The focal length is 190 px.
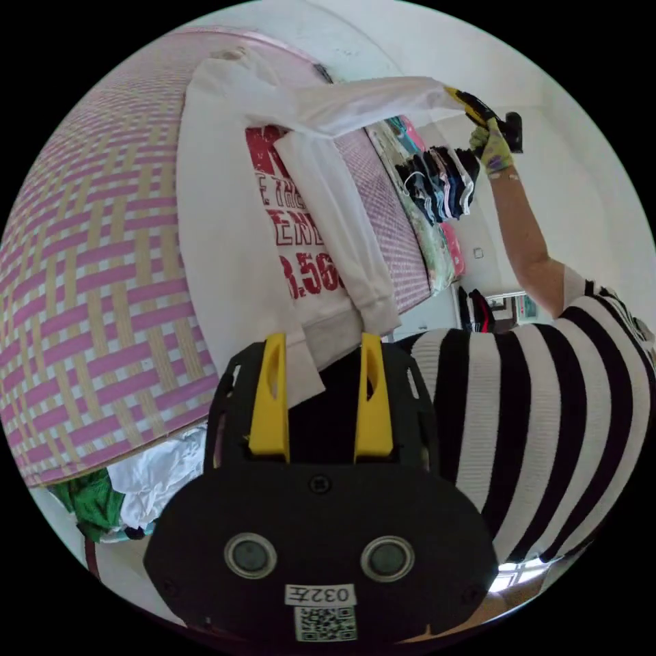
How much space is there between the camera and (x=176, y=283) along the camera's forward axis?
12.9 centimetres

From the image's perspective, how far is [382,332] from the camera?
1.002 ft

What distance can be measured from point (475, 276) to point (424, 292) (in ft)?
4.304

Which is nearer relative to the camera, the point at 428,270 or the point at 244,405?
the point at 244,405

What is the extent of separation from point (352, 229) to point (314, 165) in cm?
13.4

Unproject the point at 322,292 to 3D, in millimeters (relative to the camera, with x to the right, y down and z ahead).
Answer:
(-11, -56, 249)

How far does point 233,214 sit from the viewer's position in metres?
0.160

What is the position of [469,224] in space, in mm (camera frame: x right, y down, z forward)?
(1233, -982, 1274)

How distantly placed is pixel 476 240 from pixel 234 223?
1.929m

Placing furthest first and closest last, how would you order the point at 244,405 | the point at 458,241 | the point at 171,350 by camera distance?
the point at 458,241
the point at 171,350
the point at 244,405

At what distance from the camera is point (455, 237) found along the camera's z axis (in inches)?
53.12

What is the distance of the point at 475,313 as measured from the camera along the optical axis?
1239mm

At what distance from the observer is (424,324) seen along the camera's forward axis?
1496 mm

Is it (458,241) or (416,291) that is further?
(458,241)

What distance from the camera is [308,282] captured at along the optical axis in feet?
0.761

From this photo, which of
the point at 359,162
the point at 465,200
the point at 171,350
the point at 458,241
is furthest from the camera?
the point at 458,241

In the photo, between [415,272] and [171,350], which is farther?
[415,272]

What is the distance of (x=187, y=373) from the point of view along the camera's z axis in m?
0.132

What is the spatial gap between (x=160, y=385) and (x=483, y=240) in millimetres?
2049

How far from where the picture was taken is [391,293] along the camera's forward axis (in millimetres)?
328

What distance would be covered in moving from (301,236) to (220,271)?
0.118 metres

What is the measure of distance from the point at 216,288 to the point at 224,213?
0.267 feet

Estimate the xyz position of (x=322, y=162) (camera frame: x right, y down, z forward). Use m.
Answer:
(-0.014, -0.307, 0.262)
